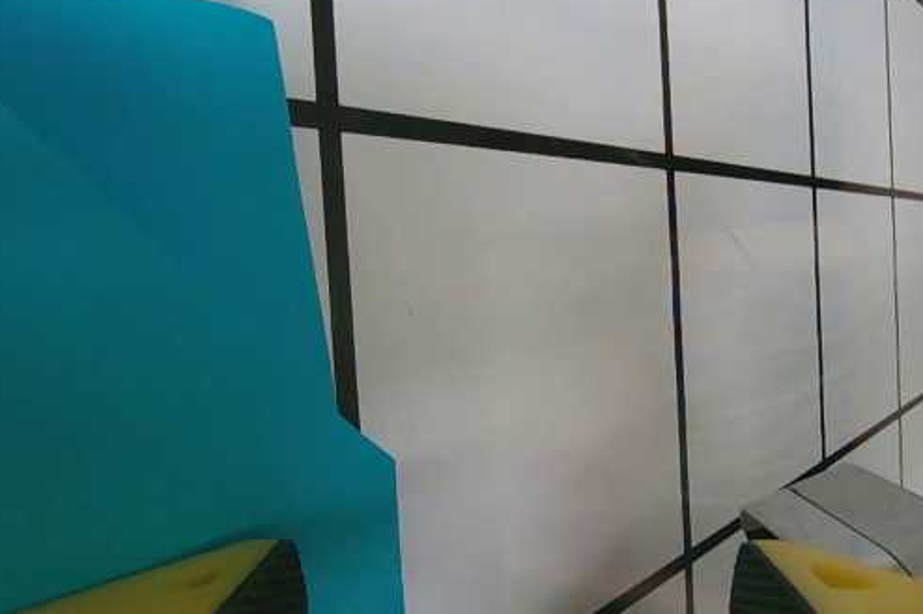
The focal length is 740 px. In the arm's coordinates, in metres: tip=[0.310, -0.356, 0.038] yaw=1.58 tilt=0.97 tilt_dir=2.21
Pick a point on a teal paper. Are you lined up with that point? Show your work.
Teal paper: pixel (126, 407)
Going straight down, the gripper lands at: (381, 537)
Error right in the image ≈ -0.037 m
Error up in the image ≈ 0.021 m
Image right, in the arm's axes = (cos(yaw), sin(yaw)) = (cos(1.58), sin(1.58)) = (-0.009, 1.000)
Image up, in the arm's axes = (-sin(yaw), cos(yaw)) = (-1.000, -0.009)
Move = error right · image right + error up · image up = -0.037 · (-0.009, 1.000) + 0.021 · (-1.000, -0.009) = (-0.021, -0.037) m
New position = tip + move = (0.310, -0.356) + (-0.021, -0.037) = (0.289, -0.393) m
Distance to move = √((-0.021)² + (-0.037)²) = 0.043 m
Lined up (within 0.02 m)? 0.043 ≥ 0.02, so no
